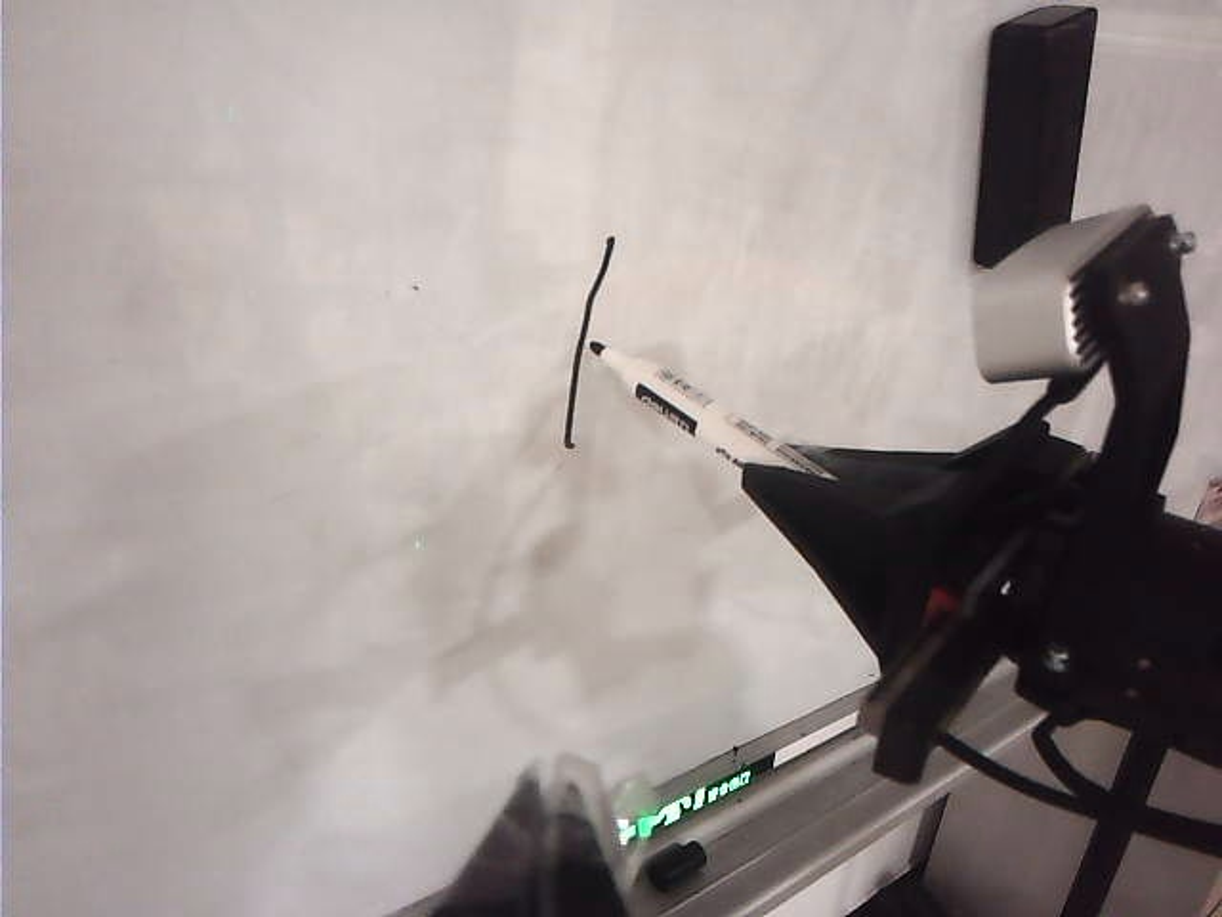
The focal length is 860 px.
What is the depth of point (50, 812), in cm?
28.1
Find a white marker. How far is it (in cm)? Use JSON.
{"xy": [655, 386], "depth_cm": 32.4}
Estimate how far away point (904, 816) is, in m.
0.56
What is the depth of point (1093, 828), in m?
1.27
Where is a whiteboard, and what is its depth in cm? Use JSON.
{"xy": [325, 587], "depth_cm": 30.9}
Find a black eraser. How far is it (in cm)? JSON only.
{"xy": [1041, 48], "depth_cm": 39.3}
